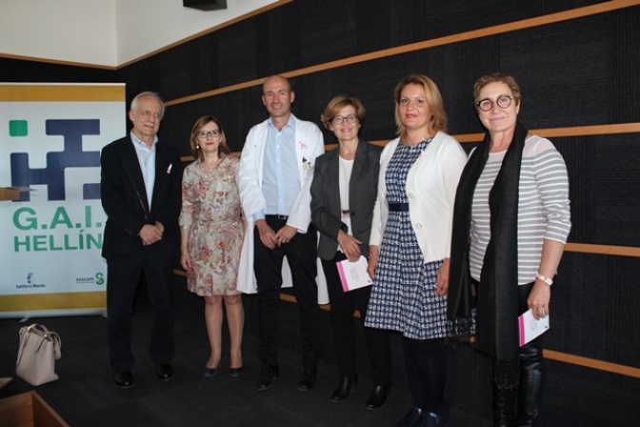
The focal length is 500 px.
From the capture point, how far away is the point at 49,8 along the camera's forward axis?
4.81m

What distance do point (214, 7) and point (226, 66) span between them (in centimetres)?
46

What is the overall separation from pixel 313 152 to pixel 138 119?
3.46 feet

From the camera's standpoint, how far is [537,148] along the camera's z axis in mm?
1838

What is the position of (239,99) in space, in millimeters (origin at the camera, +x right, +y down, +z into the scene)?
(-621, -878, 3867)

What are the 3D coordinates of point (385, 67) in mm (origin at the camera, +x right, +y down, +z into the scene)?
(371, -831, 2852)

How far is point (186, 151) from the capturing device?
4441 mm

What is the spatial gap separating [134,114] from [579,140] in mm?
2366

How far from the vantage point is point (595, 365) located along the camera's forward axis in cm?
215

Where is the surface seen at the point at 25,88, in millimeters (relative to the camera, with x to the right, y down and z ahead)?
(-2556, -1086, 4348)

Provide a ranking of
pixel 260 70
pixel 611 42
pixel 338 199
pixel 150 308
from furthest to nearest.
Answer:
1. pixel 150 308
2. pixel 260 70
3. pixel 338 199
4. pixel 611 42

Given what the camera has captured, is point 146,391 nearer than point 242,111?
Yes

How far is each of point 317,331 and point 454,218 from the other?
1.20 m

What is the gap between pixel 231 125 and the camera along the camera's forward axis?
3951 mm

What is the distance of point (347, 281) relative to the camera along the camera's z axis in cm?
242

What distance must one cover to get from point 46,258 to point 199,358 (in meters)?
1.96

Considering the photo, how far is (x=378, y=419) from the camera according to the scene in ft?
8.07

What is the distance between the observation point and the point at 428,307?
83.2 inches

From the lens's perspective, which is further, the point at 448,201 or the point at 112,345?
the point at 112,345

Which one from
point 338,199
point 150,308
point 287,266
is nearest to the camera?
point 338,199

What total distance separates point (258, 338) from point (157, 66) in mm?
2712

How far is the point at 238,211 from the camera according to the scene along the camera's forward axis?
303cm

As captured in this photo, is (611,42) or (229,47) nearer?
(611,42)
